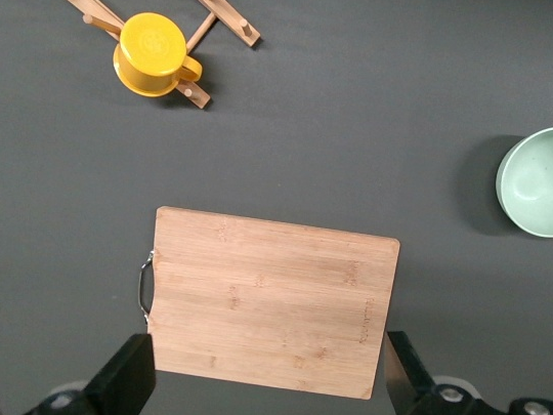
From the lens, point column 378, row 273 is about 53.1 centimetres away.
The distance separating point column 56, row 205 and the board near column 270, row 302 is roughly 32.8 centimetres.
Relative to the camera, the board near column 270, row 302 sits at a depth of 55.4 centimetres.
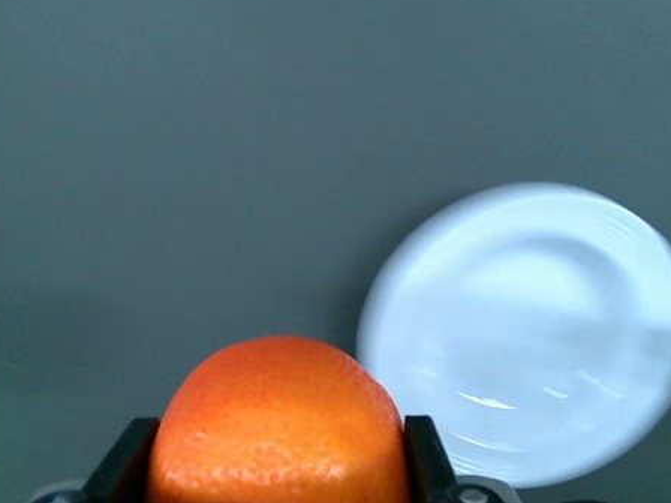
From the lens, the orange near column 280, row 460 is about 12.4 centimetres away.
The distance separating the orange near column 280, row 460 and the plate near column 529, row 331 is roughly 32.2 centimetres.
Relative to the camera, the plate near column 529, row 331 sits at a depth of 41.0 centimetres.
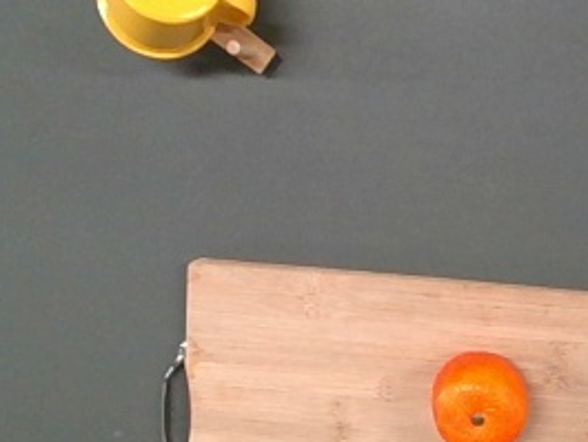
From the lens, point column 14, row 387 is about 70.9 centimetres away.
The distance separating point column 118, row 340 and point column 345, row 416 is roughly 18.2 centimetres.
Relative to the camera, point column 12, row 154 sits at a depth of 68.9 centimetres.
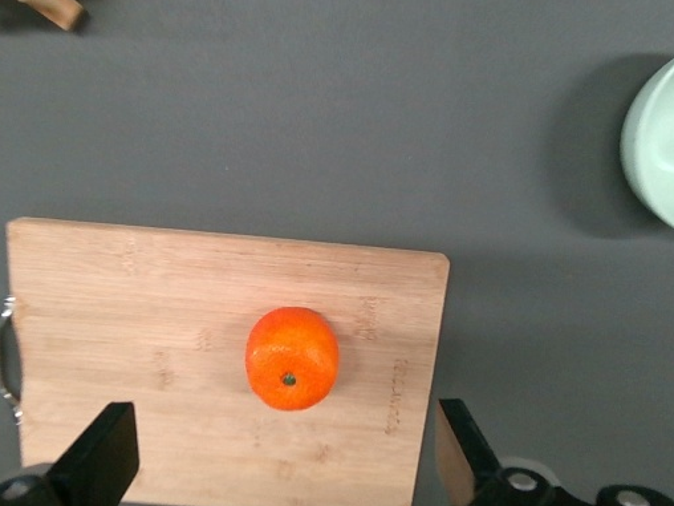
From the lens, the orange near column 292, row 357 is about 35.1 centimetres away.
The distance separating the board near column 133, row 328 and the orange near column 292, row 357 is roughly 13.8 centimetres.
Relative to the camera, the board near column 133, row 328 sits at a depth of 39.8 centimetres.
